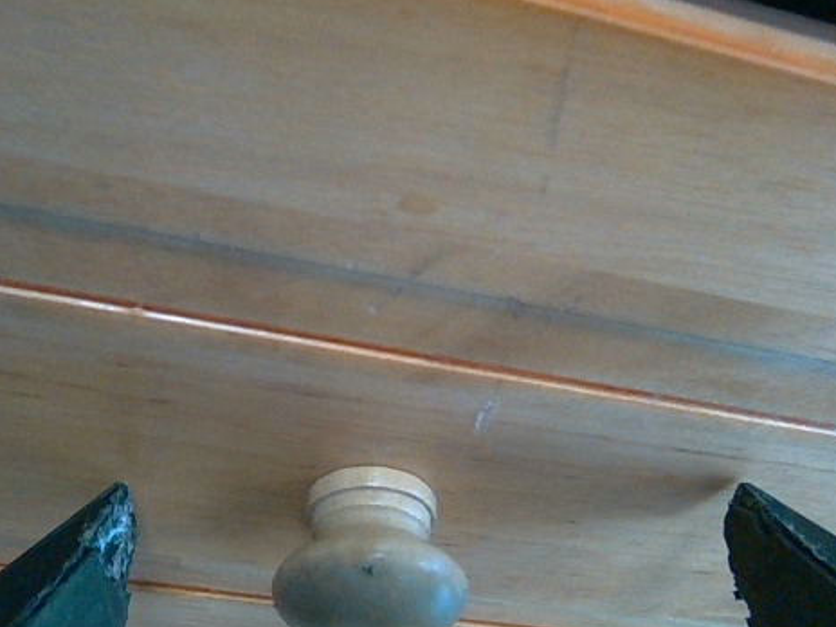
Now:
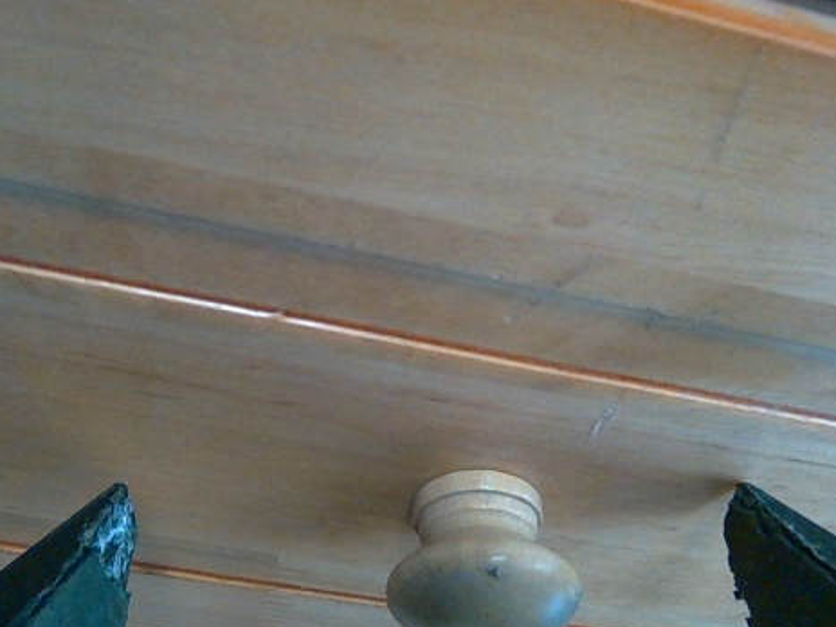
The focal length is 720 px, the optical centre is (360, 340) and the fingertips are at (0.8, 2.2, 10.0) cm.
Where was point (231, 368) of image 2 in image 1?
[98, 365]
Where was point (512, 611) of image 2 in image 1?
[392, 609]
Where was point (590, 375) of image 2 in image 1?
[463, 367]
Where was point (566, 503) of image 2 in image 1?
[462, 499]
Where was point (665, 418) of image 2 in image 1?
[546, 410]
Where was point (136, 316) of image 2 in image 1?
out of view
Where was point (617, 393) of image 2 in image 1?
[493, 385]
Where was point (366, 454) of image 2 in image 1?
[252, 453]
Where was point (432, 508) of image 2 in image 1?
[321, 505]
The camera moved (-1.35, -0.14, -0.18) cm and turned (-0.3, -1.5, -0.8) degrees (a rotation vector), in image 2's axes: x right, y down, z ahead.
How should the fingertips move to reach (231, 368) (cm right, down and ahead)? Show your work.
In image 1: (98, 365)
Lens distortion: small
Without the rotation = (98, 365) rotated by (0.3, 1.5, 0.8) degrees = (119, 358)
Shift in x = 119 - 231 = -112 px
Pixels from centre = 119 - 360 = -241 px
Depth = (focal length × move right - pixels from centre × move ahead) / shift = (720 × (-1.35) - (-241) × (-0.18)) / (-112) = (-972 - 43.38) / (-112) = -1015.38 / (-112) = 9.1 cm
Right of the camera = (x - centre x) × depth / focal length = (231 - 360) × 9.1 / 720 = -1.6 cm
Down from the camera = (y - centre y) × depth / focal length = (368 - 340) × 9.1 / 720 = 0.4 cm
From the fingertips = (right, down, depth) - fingertips = (-1.6, 0.4, 9.1) - (0.8, 2.2, 10.0) = (-2.4, -1.8, -0.9) cm
Between the fingers? no
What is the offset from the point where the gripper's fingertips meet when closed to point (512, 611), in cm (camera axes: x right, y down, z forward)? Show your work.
In image 1: (392, 609)
Lens distortion: small
Without the rotation = (392, 609) rotated by (0.3, 1.5, 0.8) degrees = (407, 606)
Shift in x = 407 - 512 = -105 px
Pixels from centre = 407 - 360 = 47 px
Depth = (focal length × move right - pixels from centre × move ahead) / shift = (720 × (-1.35) - 47 × (-0.18)) / (-105) = (-972 - (-8.46)) / (-105) = -963.54 / (-105) = 9.2 cm
Right of the camera = (x - centre x) × depth / focal length = (512 - 360) × 9.2 / 720 = 1.9 cm
Down from the camera = (y - centre y) × depth / focal length = (611 - 340) × 9.2 / 720 = 3.5 cm
From the fingertips = (right, down, depth) - fingertips = (1.9, 3.5, 9.2) - (0.8, 2.2, 10.0) = (1.1, 1.3, -0.8) cm
Between the fingers? yes
